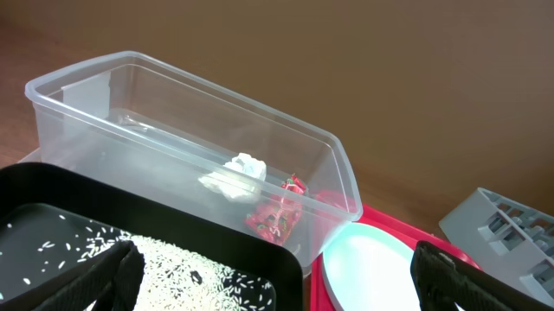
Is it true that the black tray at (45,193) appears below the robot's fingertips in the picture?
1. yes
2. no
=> 2
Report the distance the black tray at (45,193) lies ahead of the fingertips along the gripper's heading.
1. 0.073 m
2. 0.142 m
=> 2
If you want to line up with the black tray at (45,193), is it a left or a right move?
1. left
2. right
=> 1
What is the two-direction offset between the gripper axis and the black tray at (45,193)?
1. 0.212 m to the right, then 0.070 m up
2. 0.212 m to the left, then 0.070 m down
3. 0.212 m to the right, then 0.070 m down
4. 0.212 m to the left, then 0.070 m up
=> 2
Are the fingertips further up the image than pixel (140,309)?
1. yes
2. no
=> 1
